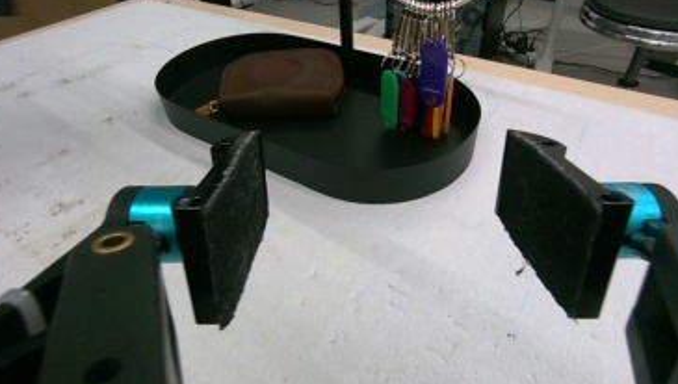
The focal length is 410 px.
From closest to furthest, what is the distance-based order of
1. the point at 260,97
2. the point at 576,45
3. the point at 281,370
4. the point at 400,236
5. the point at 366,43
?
the point at 281,370
the point at 400,236
the point at 260,97
the point at 366,43
the point at 576,45

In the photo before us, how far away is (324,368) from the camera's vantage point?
190mm

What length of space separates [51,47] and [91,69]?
114 mm

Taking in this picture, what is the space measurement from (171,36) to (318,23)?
76.27 inches

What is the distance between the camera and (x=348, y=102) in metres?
0.367

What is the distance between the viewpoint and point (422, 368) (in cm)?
18.7

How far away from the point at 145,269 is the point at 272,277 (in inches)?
6.68

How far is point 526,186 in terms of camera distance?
93 mm

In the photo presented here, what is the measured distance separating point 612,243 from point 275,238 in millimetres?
202

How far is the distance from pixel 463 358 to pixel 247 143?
0.494 ft

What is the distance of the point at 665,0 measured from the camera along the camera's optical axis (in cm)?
85.0

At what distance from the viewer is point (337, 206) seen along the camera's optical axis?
268 mm

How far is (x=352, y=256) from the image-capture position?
0.779ft

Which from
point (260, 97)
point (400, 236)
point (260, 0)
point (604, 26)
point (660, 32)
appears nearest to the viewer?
point (400, 236)

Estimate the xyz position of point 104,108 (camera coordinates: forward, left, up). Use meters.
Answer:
(0.386, 0.222, 0.080)

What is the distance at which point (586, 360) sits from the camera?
0.184m

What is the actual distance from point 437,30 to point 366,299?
0.172 metres

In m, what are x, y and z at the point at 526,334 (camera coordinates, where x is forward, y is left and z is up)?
(0.195, -0.092, -0.070)

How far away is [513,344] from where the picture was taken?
0.630ft

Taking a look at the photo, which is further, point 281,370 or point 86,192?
point 86,192

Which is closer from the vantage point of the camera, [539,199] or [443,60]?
[539,199]

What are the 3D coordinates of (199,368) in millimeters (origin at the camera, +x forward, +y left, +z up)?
(194, 66, -83)

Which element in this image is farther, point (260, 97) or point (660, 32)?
point (660, 32)
